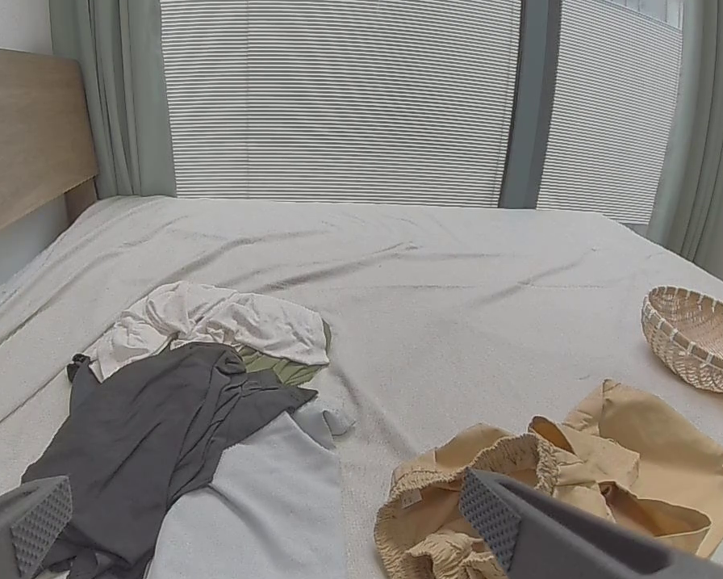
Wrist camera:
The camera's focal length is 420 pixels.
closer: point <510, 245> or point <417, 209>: Point <510, 245>.
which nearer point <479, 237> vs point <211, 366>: Point <211, 366>.
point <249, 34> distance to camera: 1247 mm.
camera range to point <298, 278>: 812 mm.
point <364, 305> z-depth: 755 mm.
